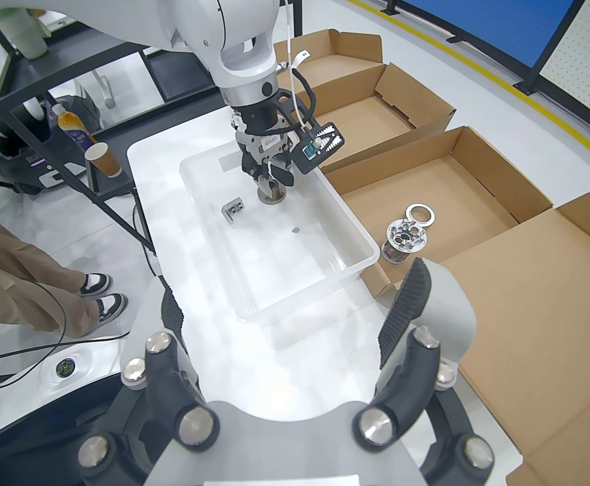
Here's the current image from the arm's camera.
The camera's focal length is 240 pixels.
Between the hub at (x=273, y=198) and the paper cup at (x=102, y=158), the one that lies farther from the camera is the paper cup.
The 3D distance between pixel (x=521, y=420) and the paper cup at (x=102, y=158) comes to 1.305 meters.
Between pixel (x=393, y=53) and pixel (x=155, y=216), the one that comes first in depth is pixel (x=155, y=216).
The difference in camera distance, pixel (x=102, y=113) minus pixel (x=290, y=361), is 1.499 meters.
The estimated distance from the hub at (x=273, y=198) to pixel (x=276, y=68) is 0.206 meters.
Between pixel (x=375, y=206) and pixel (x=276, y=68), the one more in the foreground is pixel (x=276, y=68).
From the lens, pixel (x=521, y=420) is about 0.203 meters away.
